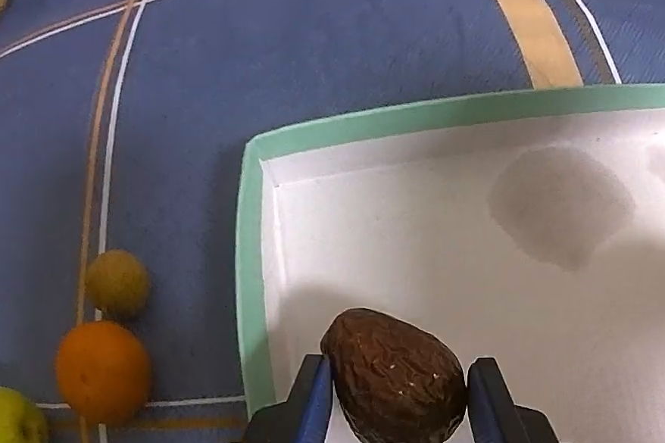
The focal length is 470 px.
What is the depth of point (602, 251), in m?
0.16
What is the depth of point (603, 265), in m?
0.16
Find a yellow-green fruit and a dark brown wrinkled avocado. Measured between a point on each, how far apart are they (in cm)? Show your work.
Yellow-green fruit: at (118, 282), depth ≈ 14.2 cm
Dark brown wrinkled avocado: at (394, 394), depth ≈ 10.4 cm
Gap in the image plane ≈ 9.9 cm
Depth gap = 14.2 - 10.4 = 3.8 cm
Total distance = sqrt(gap in the image plane^2 + depth gap^2) = sqrt(9.9^2 + 3.8^2) = 10.6 cm
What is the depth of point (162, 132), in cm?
18.3
